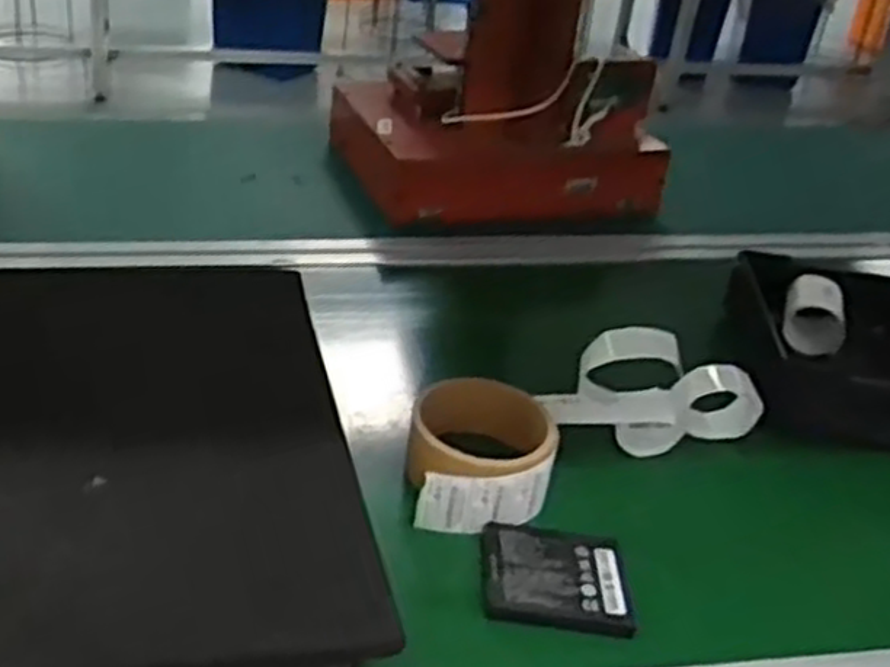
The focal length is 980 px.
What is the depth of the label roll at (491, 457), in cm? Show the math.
Edge pixels: (475, 378), (475, 534)
Physical span ≈ 9.1 cm
Span in pixels = 534 − 378 = 156 px
Depth = focal length × physical span ÷ span in pixels = 980 × 9.1 ÷ 156 = 57.2 cm
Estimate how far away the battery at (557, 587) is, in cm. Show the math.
Edge pixels: (480, 568), (628, 590)
Physical span ≈ 7.9 cm
Span in pixels = √((628 − 480)² + (590 − 568)²) = 150 px
Depth = focal length × physical span ÷ span in pixels = 980 × 7.9 ÷ 150 = 51.6 cm
